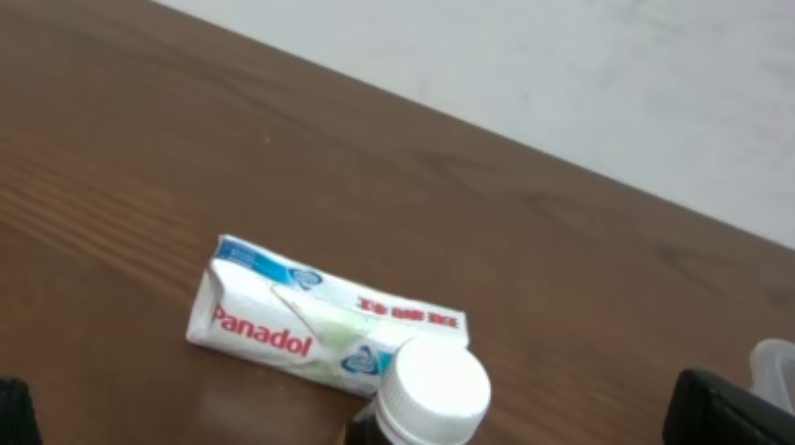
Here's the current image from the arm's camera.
Prompt: Operator question: is the white cap on the right of the gripper?
A) Yes
B) No
Response: A

Prompt: If the gripper moves 0.03 meters in the direction it points, is it still short of the white cap, or not?
A) No
B) Yes
Response: B

